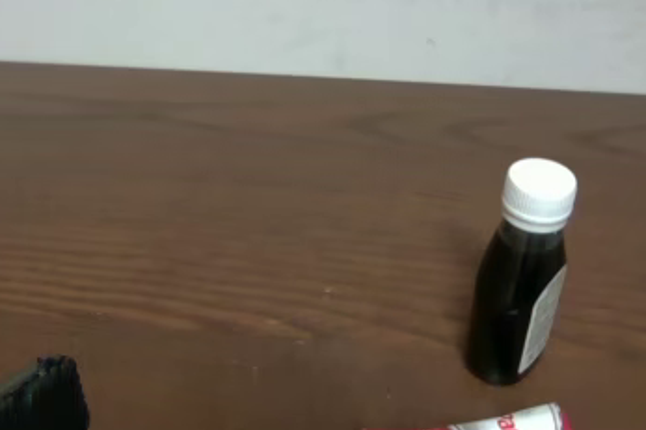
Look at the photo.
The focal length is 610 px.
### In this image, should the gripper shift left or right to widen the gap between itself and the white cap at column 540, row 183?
left

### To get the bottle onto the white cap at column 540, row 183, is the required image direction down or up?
up

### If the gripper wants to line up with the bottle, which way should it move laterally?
right

